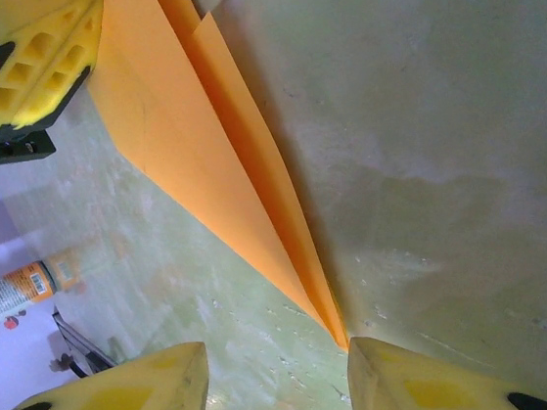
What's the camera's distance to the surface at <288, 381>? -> 0.15 m.
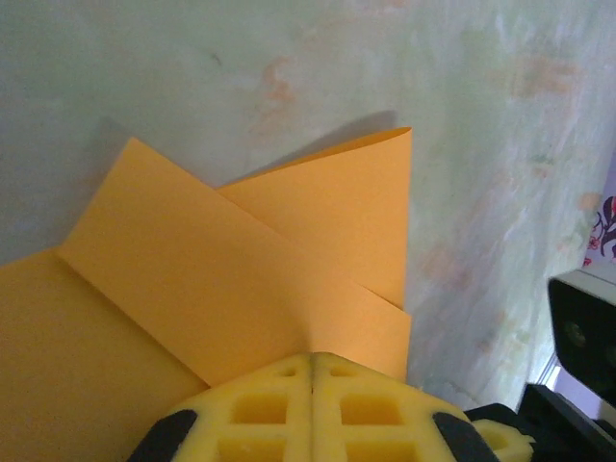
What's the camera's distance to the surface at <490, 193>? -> 0.17 m.
